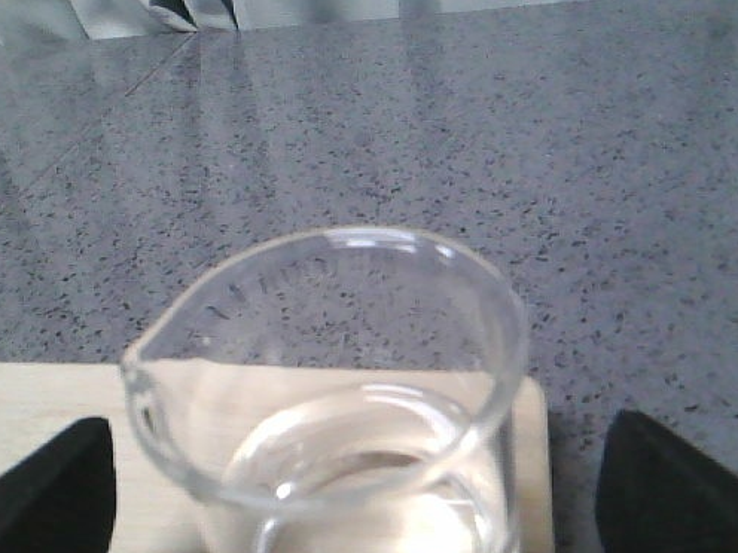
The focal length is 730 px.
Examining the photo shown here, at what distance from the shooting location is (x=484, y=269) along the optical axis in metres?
0.23

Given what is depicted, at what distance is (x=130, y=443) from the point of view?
163 mm

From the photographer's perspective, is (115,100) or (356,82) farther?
(115,100)

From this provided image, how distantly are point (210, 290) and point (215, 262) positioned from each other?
0.15m

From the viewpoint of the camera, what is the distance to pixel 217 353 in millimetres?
134

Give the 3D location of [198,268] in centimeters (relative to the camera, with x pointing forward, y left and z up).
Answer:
(25.1, 5.9, 0.3)

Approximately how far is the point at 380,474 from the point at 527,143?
184 mm

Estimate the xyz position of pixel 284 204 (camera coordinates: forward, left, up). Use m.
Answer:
(0.279, 0.032, 0.028)

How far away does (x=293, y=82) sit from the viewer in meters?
0.38

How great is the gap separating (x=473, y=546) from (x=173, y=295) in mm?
146

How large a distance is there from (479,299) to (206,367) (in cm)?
11.0

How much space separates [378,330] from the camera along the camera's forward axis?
0.21 m

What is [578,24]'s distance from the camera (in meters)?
0.39

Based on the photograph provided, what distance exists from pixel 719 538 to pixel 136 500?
0.11 metres

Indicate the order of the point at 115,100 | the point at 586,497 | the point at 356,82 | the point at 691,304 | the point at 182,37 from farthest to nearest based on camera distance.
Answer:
the point at 182,37, the point at 115,100, the point at 356,82, the point at 691,304, the point at 586,497

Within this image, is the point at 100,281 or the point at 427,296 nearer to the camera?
the point at 427,296

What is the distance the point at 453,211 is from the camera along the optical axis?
25.8 centimetres

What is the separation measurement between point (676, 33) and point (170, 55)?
286 millimetres

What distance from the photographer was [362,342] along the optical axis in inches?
8.17

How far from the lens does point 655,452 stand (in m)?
0.10

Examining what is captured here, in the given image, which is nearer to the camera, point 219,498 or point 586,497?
point 219,498

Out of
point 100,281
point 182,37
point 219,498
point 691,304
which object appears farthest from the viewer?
point 182,37

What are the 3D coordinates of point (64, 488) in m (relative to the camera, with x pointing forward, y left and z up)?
(0.096, 0.040, -0.028)
